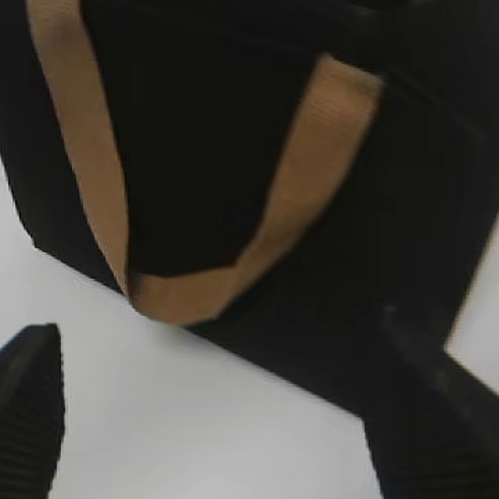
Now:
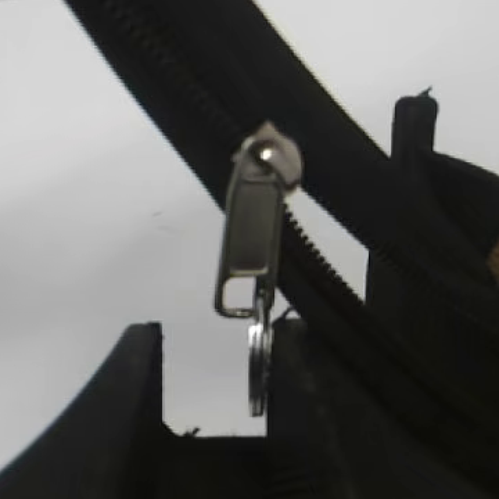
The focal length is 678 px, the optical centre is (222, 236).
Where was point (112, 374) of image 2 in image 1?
on the gripper
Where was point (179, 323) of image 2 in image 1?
hidden
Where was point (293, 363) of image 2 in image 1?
on the gripper
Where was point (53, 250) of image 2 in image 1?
out of view
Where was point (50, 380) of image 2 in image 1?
out of view
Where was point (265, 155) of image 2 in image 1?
out of view
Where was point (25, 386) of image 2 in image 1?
out of view
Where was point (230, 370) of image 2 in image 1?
hidden
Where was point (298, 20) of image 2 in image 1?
out of view
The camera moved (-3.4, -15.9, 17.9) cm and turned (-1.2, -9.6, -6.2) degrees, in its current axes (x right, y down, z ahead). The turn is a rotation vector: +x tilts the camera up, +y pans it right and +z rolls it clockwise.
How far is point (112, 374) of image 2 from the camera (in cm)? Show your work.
Same point in image 1: it moves with the camera, so can't triangulate
Estimated depth ≈ 9.7 cm
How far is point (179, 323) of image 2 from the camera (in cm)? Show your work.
Same point in image 1: hidden, so can't triangulate
Estimated depth ≈ 32.0 cm
